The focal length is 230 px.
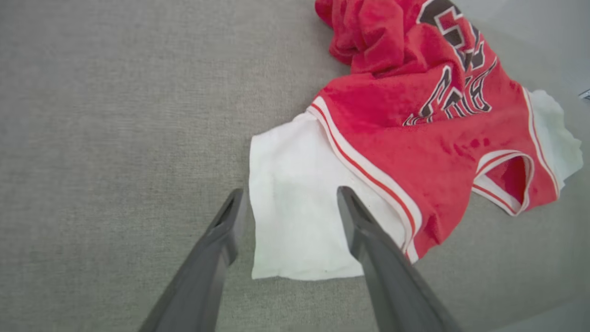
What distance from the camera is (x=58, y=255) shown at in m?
0.133

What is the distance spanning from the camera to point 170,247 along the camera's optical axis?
5.87 inches

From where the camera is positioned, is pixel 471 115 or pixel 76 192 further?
pixel 471 115

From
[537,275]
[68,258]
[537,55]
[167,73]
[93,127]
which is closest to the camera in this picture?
[68,258]

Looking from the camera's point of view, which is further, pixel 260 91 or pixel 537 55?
pixel 537 55

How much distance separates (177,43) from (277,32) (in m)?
0.095

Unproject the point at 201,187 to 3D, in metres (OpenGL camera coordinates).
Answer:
(-0.066, -0.016, -0.161)

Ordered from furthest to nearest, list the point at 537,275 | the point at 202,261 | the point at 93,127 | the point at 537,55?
the point at 537,55, the point at 537,275, the point at 93,127, the point at 202,261

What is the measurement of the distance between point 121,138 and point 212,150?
2.47 inches

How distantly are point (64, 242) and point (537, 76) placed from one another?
0.605 metres

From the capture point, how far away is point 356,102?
0.180m

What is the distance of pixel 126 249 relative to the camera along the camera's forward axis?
143 mm

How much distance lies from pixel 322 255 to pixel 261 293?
0.162ft

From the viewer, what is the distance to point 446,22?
0.194 m

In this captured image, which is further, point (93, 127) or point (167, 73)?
point (167, 73)

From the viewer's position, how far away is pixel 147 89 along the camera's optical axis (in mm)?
173

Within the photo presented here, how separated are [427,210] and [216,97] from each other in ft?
0.595

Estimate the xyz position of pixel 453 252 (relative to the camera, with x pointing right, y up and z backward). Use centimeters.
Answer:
(14.3, -7.8, -20.2)

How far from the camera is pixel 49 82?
0.158 metres

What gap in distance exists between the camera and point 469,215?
214 millimetres

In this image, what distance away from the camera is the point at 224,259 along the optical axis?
0.075 metres

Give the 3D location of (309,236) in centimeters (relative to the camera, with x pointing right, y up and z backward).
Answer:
(1.0, -4.8, -15.7)

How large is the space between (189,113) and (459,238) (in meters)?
0.258
